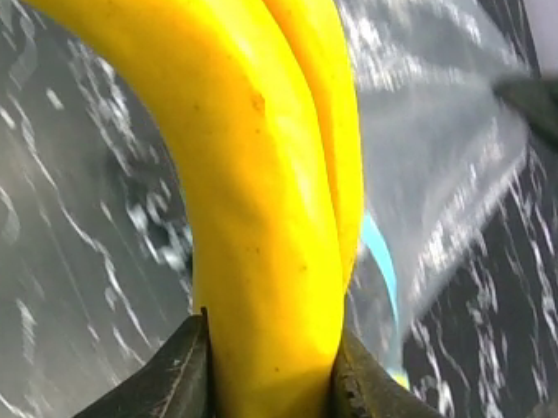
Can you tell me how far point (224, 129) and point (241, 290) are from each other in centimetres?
2.8

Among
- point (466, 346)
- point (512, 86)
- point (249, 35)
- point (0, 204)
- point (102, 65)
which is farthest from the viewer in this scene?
point (466, 346)

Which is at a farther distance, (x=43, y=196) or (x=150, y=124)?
(x=150, y=124)

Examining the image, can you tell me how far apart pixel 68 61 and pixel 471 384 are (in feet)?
1.39

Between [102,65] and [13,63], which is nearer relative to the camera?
[13,63]

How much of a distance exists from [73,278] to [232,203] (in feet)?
0.78

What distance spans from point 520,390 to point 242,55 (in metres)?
0.61

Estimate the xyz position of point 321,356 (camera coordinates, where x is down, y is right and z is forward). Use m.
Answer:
(0.027, 0.008, 0.117)

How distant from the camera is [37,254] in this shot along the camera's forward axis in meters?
0.31

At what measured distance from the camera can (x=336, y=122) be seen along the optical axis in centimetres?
11.8

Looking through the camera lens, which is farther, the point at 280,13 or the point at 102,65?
the point at 102,65

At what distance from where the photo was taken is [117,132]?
347 mm

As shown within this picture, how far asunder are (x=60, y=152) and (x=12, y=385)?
11.5 centimetres

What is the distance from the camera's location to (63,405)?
30.8 cm

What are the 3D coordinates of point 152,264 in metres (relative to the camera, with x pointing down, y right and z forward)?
(0.030, -0.069, 0.352)

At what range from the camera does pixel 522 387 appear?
2.041ft

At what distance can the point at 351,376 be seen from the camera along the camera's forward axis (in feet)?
0.34

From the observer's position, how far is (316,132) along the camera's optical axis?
110mm

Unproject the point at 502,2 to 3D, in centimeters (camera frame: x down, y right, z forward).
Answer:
(-21.0, 22.8, 67.0)

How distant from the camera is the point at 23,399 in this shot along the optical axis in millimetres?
295

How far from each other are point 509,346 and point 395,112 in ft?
1.03

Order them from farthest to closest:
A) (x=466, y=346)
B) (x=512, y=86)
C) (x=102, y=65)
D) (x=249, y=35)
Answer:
(x=466, y=346), (x=512, y=86), (x=102, y=65), (x=249, y=35)

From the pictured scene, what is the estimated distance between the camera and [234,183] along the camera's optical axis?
4.12 inches
